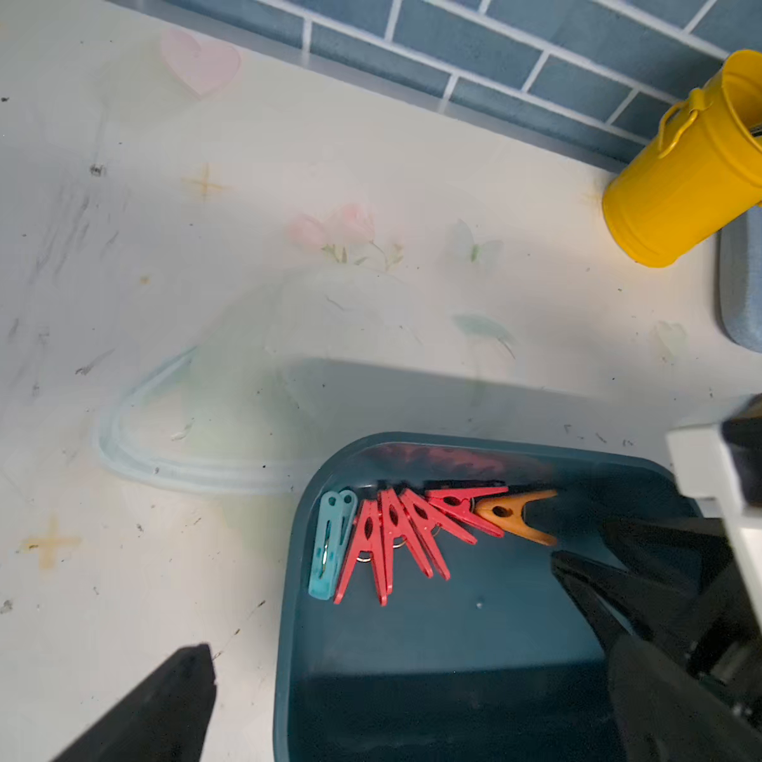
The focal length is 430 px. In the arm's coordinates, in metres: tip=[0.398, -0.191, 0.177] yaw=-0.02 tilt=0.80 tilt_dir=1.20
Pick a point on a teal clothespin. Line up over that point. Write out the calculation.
Teal clothespin: pixel (338, 503)
Spot straight below the gripper: (323, 580)
Offset right in the picture ≈ 0.005 m
Offset up in the picture ≈ 0.036 m
Picture right, in the arm's axes = (cos(yaw), sin(yaw)) = (cos(-0.02), sin(-0.02)) = (1.000, -0.020)
Picture up, in the arm's axes = (-sin(yaw), cos(yaw)) = (0.020, 1.000)
Move = offset right × picture right + offset up × picture up = 0.005 × (1.000, -0.020) + 0.036 × (0.020, 1.000) = (0.006, 0.036) m
Goal = tip + move = (0.398, -0.191) + (0.006, 0.036) = (0.404, -0.155) m
Length of the move = √(0.006² + 0.036²) = 0.036 m
Lined up before the move (within 0.02 m)? 0.036 ≥ 0.02, so no
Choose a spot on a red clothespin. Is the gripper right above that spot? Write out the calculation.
Red clothespin: pixel (367, 533)
Spot straight below the gripper: (323, 580)
Offset right in the picture ≈ 0.025 m
Offset up in the picture ≈ 0.022 m
Picture right, in the arm's axes = (cos(yaw), sin(yaw)) = (cos(-0.02), sin(-0.02)) = (1.000, -0.020)
Picture up, in the arm's axes = (-sin(yaw), cos(yaw)) = (0.020, 1.000)
Move = offset right × picture right + offset up × picture up = 0.025 × (1.000, -0.020) + 0.022 × (0.020, 1.000) = (0.025, 0.021) m
Goal = tip + move = (0.398, -0.191) + (0.025, 0.021) = (0.423, -0.170) m
Length of the move = √(0.025² + 0.021²) = 0.033 m
Lined up (within 0.02 m)? 0.033 ≥ 0.02, so no
